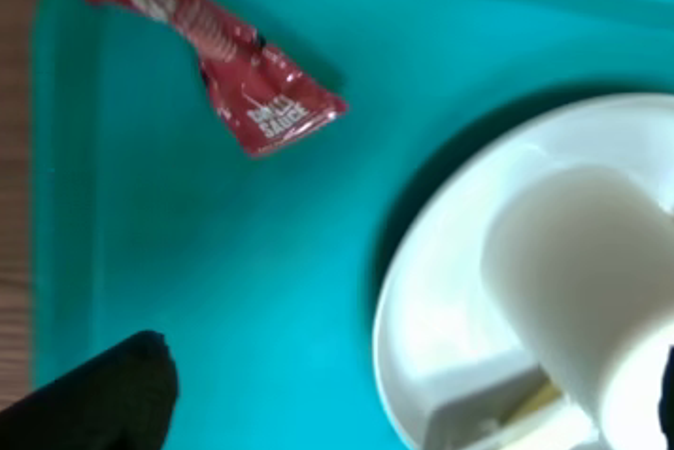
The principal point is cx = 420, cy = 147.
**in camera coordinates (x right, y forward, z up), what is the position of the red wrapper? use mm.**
-46, 194, 13

